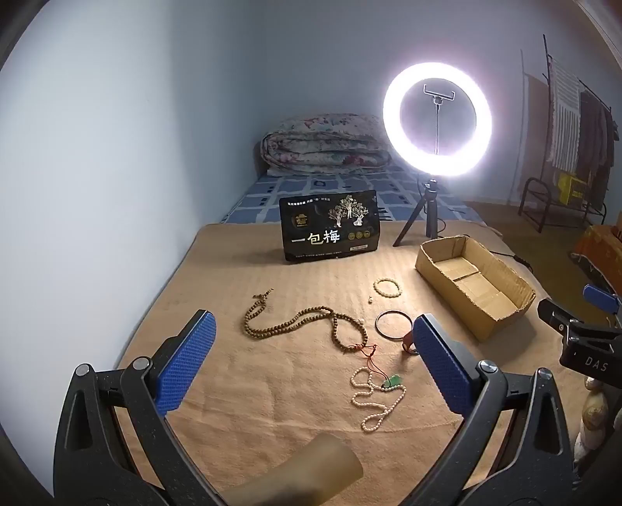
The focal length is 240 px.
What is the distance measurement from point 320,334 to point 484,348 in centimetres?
30.6

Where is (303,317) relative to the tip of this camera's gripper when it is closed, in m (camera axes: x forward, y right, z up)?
(0.295, -0.015, -0.098)

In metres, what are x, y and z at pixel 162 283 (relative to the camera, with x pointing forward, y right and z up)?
(0.507, -0.370, -0.094)

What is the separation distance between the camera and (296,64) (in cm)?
128.9

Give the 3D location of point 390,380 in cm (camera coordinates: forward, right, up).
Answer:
(29.8, 11.5, -19.8)

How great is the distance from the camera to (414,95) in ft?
1.345

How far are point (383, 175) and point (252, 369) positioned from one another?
1.193 metres

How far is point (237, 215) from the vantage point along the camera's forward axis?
872mm

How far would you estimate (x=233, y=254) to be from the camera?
1.997 feet

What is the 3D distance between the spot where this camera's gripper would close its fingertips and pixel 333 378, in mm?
250

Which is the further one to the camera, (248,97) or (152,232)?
(248,97)

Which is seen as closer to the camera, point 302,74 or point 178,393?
point 178,393

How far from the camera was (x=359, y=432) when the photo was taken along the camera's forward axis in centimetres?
24.0

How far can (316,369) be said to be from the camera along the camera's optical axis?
0.333m

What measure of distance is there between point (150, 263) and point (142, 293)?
2.92 inches

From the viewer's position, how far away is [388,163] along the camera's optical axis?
1232 mm

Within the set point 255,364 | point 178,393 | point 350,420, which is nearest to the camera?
point 178,393

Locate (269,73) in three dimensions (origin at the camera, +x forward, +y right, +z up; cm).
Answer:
(132.2, -28.4, 117.5)

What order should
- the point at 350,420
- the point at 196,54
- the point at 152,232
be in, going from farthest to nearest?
the point at 196,54, the point at 152,232, the point at 350,420

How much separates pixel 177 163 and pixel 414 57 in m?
1.676

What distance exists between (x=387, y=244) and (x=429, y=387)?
410 mm

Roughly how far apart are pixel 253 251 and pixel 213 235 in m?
0.166

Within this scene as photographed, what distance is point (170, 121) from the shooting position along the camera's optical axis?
0.489 metres

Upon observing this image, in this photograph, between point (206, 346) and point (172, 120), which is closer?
point (206, 346)

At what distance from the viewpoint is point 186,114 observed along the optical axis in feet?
1.823

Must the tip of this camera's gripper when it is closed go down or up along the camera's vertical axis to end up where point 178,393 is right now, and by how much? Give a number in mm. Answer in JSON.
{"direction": "down", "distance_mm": 22}

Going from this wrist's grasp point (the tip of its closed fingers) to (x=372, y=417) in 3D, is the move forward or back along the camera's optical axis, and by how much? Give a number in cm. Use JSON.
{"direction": "forward", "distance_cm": 12.6}
